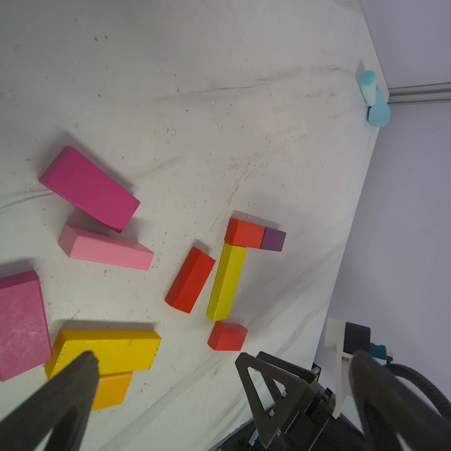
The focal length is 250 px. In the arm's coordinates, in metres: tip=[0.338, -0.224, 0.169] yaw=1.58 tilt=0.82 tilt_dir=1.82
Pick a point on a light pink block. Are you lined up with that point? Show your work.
Light pink block: pixel (91, 246)
Where the gripper would land if lowered vertically: (100, 263)
Gap right in the image ≈ -0.004 m
Gap up in the image ≈ 0.013 m
Image right, in the arm's axes = (cos(yaw), sin(yaw)) = (cos(1.58), sin(1.58)) = (-0.009, 1.000)
Image up, in the arm's axes = (-sin(yaw), cos(yaw)) = (-1.000, -0.009)
Move = gap right * image right + gap up * image up = -0.004 * (-0.009, 1.000) + 0.013 * (-1.000, -0.009) = (-0.013, -0.004) m
Target = tip + move = (0.338, -0.224) + (-0.013, -0.004) = (0.325, -0.228) m
Length of the move = sqrt((-0.013)^2 + (-0.004)^2) = 0.014 m
Lined up (within 0.02 m)? 0.014 < 0.02, so yes
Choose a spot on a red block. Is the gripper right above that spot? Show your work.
Red block: pixel (188, 284)
Where the gripper would land if lowered vertically: (100, 263)
Gap right in the image ≈ 0.085 m
Gap up in the image ≈ -0.056 m
Image right, in the arm's axes = (cos(yaw), sin(yaw)) = (cos(1.58), sin(1.58)) = (-0.009, 1.000)
Image up, in the arm's axes = (-sin(yaw), cos(yaw)) = (-1.000, -0.009)
Move = gap right * image right + gap up * image up = 0.085 * (-0.009, 1.000) + (-0.056) * (-1.000, -0.009) = (0.055, 0.086) m
Target = tip + move = (0.338, -0.224) + (0.055, 0.086) = (0.393, -0.138) m
Length of the move = sqrt(0.055^2 + 0.086^2) = 0.102 m
Lined up (within 0.02 m)? 0.102 >= 0.02, so no
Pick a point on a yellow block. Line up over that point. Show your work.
Yellow block: pixel (233, 252)
Where the gripper would land if lowered vertically: (100, 263)
Gap right in the image ≈ 0.155 m
Gap up in the image ≈ -0.044 m, ignoring height (the point only appears above the landing spot because of the viewpoint)
Image right, in the arm's axes = (cos(yaw), sin(yaw)) = (cos(1.58), sin(1.58)) = (-0.009, 1.000)
Image up, in the arm's axes = (-sin(yaw), cos(yaw)) = (-1.000, -0.009)
Move = gap right * image right + gap up * image up = 0.155 * (-0.009, 1.000) + (-0.044) * (-1.000, -0.009) = (0.043, 0.155) m
Target = tip + move = (0.338, -0.224) + (0.043, 0.155) = (0.381, -0.069) m
Length of the move = sqrt(0.043^2 + 0.155^2) = 0.161 m
Lined up before moving (within 0.02 m)? 0.161 >= 0.02, so no
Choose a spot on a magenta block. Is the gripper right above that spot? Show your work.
Magenta block: pixel (11, 296)
Where the gripper would land if lowered vertically: (100, 263)
Gap right in the image ≈ -0.049 m
Gap up in the image ≈ -0.009 m
Image right, in the arm's axes = (cos(yaw), sin(yaw)) = (cos(1.58), sin(1.58)) = (-0.009, 1.000)
Image up, in the arm's axes = (-sin(yaw), cos(yaw)) = (-1.000, -0.009)
Move = gap right * image right + gap up * image up = -0.049 * (-0.009, 1.000) + (-0.009) * (-1.000, -0.009) = (0.009, -0.049) m
Target = tip + move = (0.338, -0.224) + (0.009, -0.049) = (0.347, -0.273) m
Length of the move = sqrt(0.009^2 + (-0.049)^2) = 0.050 m
Lined up (within 0.02 m)? 0.050 >= 0.02, so no
